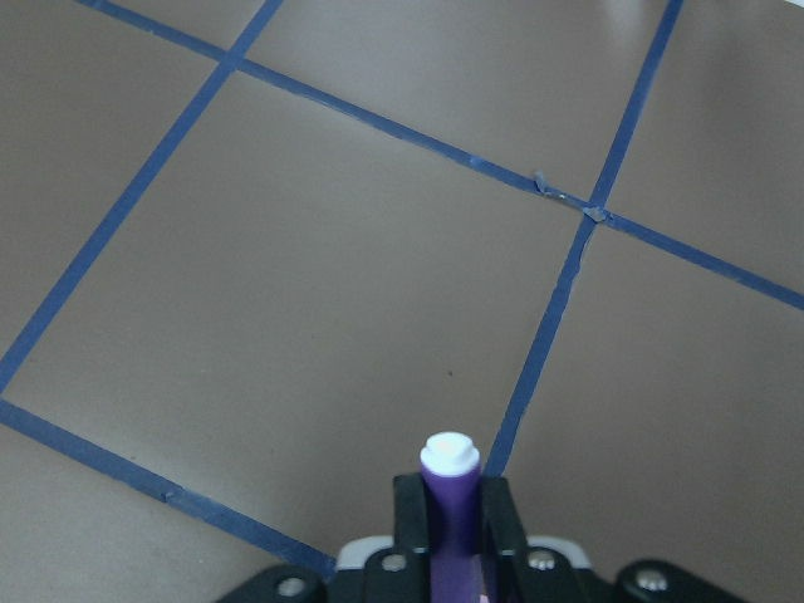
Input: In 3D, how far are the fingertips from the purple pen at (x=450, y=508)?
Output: I estimate 2.5cm.
